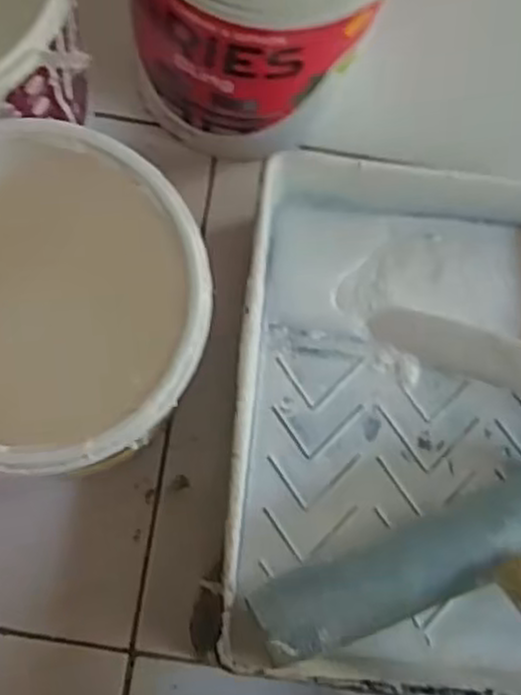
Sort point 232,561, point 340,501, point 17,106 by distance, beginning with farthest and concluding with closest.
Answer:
point 340,501 > point 232,561 > point 17,106

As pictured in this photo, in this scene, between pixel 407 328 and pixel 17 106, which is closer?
pixel 17 106

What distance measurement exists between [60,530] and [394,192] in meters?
0.346

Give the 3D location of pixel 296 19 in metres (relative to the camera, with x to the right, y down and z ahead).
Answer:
(0.018, -0.182, 0.437)

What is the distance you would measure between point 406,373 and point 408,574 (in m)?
0.154

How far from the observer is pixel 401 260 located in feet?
1.918

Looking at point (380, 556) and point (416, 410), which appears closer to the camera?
point (380, 556)

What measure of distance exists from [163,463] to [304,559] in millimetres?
124

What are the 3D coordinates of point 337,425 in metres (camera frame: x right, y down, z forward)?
(0.054, 0.057, 0.544)

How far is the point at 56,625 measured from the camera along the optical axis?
20.31 inches

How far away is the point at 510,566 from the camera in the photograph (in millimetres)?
464

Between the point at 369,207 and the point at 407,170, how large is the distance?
39 millimetres

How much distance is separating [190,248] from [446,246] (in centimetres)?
27.2

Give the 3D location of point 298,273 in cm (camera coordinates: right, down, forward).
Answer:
(2.7, -5.4, 57.3)

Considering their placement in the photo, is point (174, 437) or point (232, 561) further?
point (174, 437)

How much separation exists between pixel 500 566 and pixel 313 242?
0.855ft

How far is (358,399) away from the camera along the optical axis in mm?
552

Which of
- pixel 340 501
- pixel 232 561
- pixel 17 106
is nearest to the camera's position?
pixel 17 106

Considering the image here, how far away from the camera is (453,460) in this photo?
1.799 feet

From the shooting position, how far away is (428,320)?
56.7cm

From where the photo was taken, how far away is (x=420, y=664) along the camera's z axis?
50.7 cm

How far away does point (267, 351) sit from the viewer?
545 millimetres

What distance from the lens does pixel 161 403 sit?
1.201 feet
